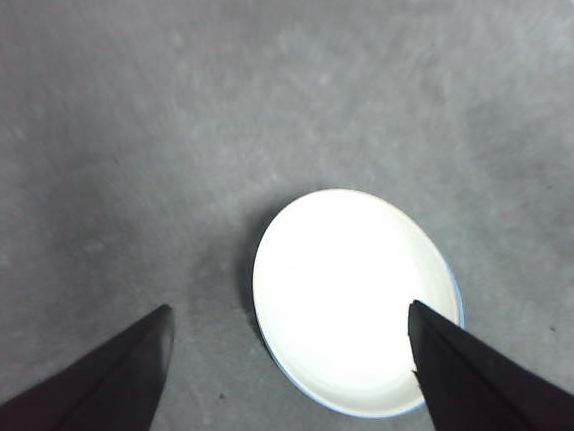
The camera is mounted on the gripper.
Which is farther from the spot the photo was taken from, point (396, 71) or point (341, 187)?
Between point (396, 71) and point (341, 187), the more distant from the lens is point (396, 71).
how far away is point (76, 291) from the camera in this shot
Point (76, 291) sits 14.9 inches from the camera.
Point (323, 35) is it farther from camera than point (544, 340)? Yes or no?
Yes.
